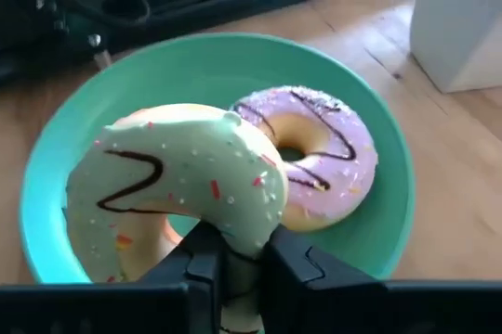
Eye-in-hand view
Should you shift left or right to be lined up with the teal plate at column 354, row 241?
right

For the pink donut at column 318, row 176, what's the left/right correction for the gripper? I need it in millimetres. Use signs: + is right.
+38

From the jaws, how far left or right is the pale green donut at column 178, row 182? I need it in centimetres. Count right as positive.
-1.9

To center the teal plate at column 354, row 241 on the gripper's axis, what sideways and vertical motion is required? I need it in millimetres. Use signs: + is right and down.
(+53, +21)

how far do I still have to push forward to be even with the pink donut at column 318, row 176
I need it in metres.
0.030

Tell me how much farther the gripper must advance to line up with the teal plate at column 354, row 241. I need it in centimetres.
1.6

